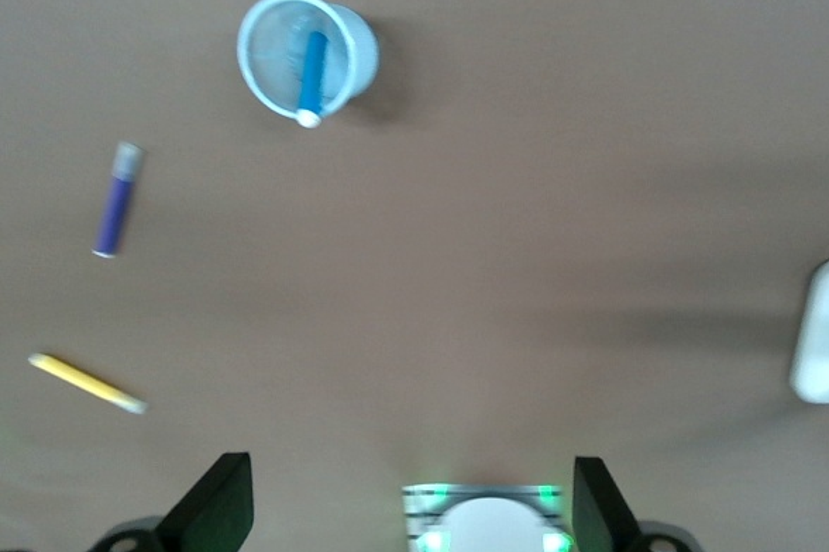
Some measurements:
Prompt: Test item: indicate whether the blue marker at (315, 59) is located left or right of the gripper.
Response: left

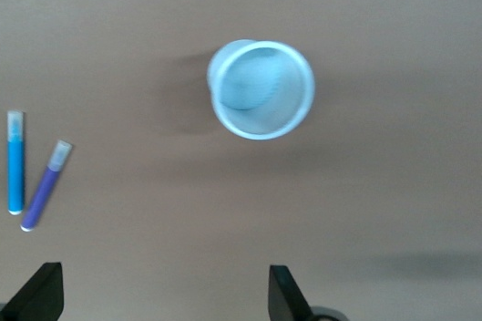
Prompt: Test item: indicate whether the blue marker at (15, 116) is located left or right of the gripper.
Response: left

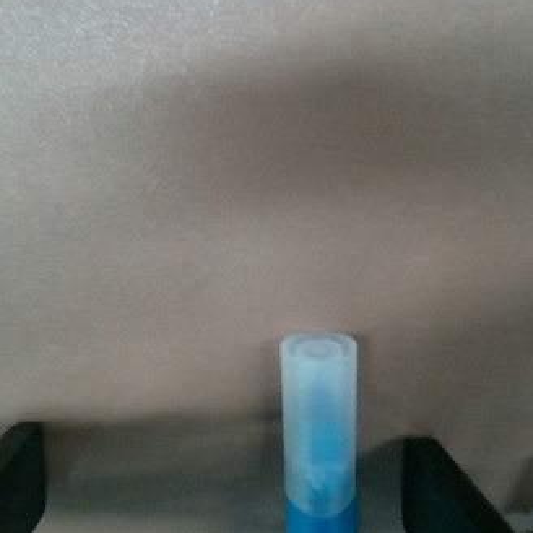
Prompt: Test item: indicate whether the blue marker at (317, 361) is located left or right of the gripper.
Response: right

